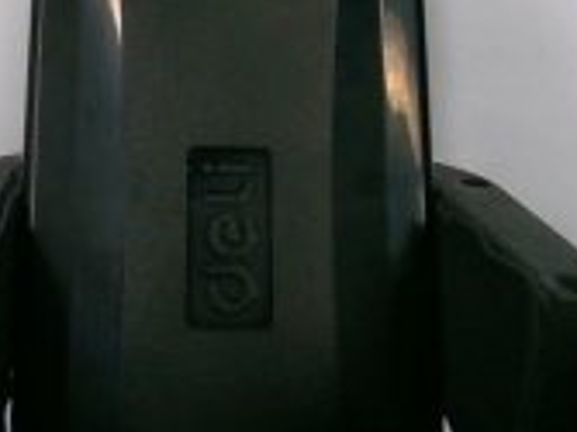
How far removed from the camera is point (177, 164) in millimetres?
79

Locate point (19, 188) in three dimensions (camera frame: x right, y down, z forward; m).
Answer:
(-0.030, -0.003, 0.080)

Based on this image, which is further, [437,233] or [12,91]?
[12,91]

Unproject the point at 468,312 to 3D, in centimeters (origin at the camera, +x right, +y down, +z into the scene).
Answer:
(1.7, 0.9, 7.8)

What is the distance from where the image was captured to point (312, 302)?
0.263ft

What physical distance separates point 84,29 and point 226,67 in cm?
1.6

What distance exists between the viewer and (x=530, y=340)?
0.224 feet

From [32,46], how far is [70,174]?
1.5 cm

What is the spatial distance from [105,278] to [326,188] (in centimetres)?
2.5

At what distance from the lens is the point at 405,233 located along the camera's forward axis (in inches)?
3.28

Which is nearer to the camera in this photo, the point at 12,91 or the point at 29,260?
the point at 29,260

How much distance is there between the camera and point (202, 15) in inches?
3.19

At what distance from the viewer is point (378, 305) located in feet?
0.27

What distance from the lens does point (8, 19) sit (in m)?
0.11

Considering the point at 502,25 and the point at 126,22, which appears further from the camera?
the point at 502,25

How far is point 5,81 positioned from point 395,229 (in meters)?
0.07

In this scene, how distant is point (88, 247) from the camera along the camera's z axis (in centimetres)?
7.6

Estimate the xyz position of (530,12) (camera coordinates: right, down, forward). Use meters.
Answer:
(0.040, -0.035, 0.134)

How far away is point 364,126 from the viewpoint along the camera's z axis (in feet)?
0.27
